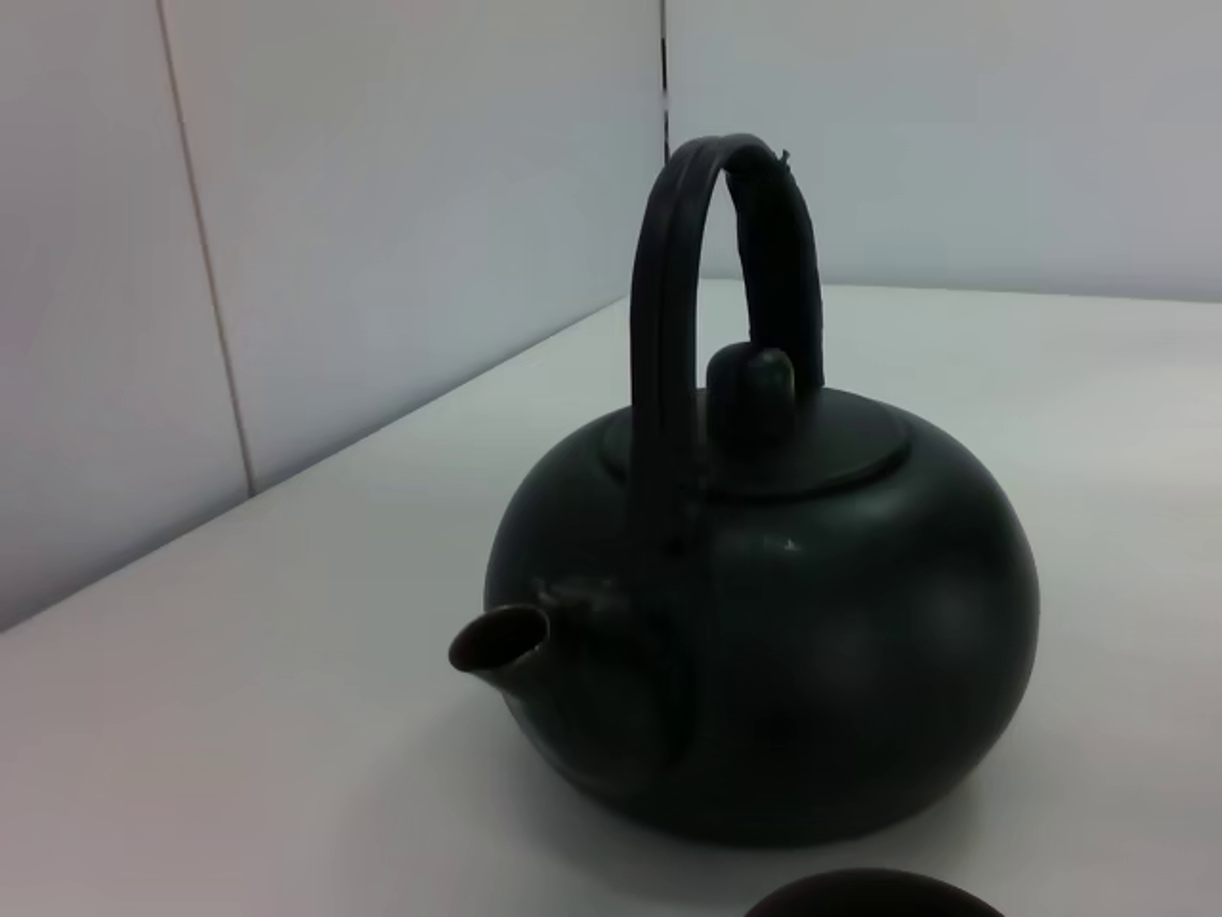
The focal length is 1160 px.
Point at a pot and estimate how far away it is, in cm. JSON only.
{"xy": [804, 629], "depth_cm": 23.6}
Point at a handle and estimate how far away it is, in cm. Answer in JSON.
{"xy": [781, 268], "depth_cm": 30.0}
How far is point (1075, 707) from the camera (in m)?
0.32
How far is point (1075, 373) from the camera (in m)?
0.57
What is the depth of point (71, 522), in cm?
43.6
